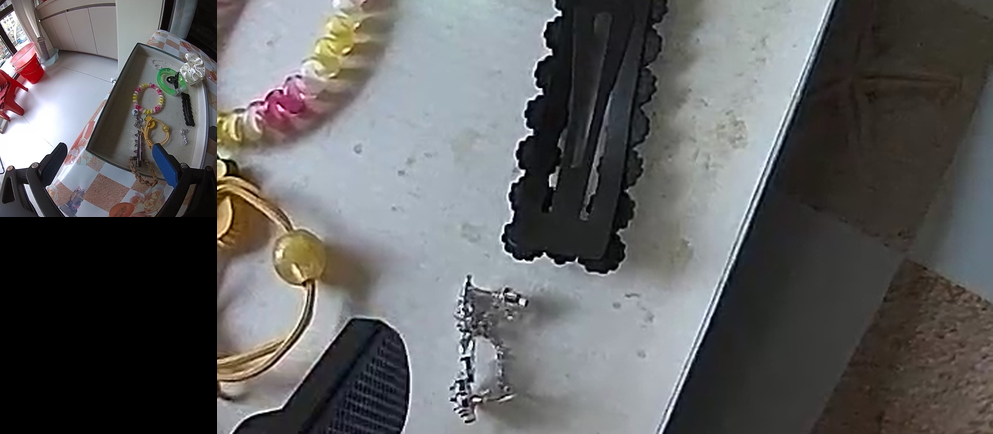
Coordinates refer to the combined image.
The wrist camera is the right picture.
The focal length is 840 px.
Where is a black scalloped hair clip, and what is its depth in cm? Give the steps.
Location: (589, 122)
Edges: (535, 94), (650, 115)
Size in pixels = sqrt((650 - 535)^2 + (115 - 94)^2) = 117 px
True size ≈ 2.8 cm
Depth = focal length * true size / size in pixels = 840 * 2.8 / 117 = 20.1 cm
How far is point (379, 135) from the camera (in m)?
0.199
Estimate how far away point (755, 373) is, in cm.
18.3
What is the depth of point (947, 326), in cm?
18.5
